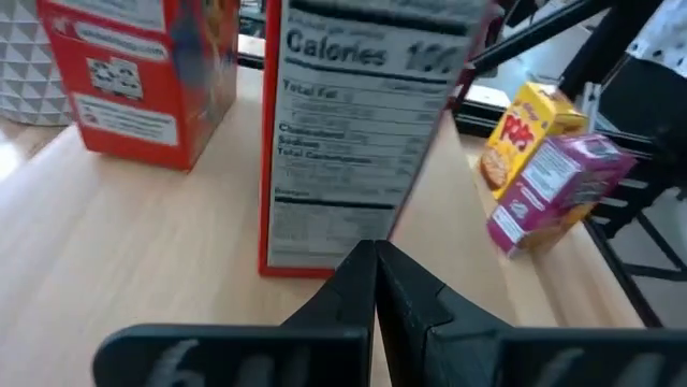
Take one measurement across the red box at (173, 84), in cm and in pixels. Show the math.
Real span ≈ 7.6 cm
Opposite edges: (63, 84), (235, 84)
Span in the image = 235 − 63 = 172 px
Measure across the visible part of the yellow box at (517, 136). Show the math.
Real span ≈ 12.5 cm
Opposite edges: (479, 166), (566, 98)
Span in the image = √((566 − 479)² + (166 − 98)²) = 110 px
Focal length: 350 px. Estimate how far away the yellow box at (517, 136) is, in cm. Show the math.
Depth = focal length × real span ÷ span in the image = 350 × 12.5 ÷ 110 = 39.8 cm
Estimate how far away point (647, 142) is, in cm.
59.3
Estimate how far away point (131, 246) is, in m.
0.122
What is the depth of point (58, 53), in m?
0.115
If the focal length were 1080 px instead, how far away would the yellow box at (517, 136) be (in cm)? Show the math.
Depth = focal length × real span ÷ span in the image = 1080 × 12.5 ÷ 110 = 122.7 cm
